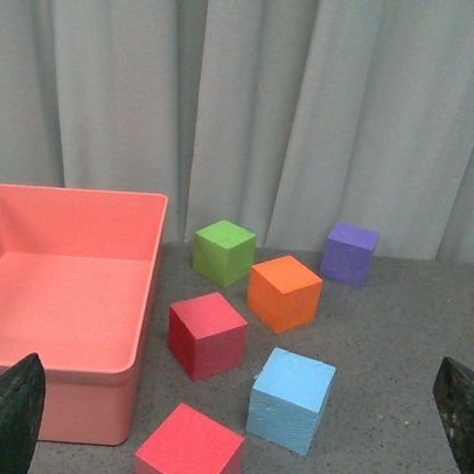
Which side of the light sky-blue foam cube seen at (293, 382), left or right from the camera's view, can a gripper come in from sideways with no risk of bumping the red cube seen at (208, 332)?
=> right
Which direction, right or left, is a sideways-moving arm going if it passes over the red cube seen at (208, 332) before the light sky-blue foam cube seen at (293, 382)?
=> right
